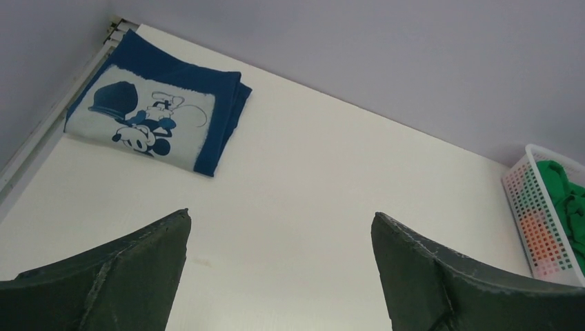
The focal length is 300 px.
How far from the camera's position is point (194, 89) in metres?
0.490

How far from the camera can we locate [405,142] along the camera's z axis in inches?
27.23

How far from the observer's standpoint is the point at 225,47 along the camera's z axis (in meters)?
0.599

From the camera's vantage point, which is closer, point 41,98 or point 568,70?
point 41,98

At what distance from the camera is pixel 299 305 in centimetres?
41.9

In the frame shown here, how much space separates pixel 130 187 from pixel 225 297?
20.0cm

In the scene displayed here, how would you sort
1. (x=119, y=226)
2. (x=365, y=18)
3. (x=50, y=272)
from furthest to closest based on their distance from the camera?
1. (x=365, y=18)
2. (x=119, y=226)
3. (x=50, y=272)

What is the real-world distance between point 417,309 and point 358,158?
52.4 cm

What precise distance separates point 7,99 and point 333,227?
0.488m

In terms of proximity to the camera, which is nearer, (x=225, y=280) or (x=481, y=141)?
(x=225, y=280)

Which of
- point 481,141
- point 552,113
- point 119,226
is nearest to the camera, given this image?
point 119,226

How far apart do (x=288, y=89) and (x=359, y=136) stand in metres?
0.181

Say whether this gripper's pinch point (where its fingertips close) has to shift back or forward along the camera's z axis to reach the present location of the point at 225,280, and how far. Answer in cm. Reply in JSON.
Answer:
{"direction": "forward", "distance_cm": 25.1}

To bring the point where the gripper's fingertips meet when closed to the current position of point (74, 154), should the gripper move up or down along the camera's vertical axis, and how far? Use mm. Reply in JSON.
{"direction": "up", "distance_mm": 43}

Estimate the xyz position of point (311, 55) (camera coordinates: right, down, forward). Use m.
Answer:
(0.029, -0.227, 0.596)

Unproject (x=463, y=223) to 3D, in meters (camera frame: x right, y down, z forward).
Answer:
(0.359, 0.118, 0.633)

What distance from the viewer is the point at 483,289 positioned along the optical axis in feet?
0.203

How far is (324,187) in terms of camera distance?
538mm

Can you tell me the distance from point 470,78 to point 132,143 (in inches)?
24.94

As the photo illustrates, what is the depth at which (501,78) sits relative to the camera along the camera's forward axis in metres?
0.593

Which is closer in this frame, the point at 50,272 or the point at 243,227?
the point at 50,272

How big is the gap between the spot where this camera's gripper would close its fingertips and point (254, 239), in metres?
0.310

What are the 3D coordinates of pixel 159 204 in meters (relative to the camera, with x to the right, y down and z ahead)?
(-0.194, 0.051, 0.415)

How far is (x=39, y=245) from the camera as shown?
342 mm

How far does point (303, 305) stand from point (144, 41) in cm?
49.9

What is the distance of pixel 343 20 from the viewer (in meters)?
0.532

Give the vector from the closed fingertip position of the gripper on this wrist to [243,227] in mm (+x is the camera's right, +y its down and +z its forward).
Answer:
(-72, 64, 297)
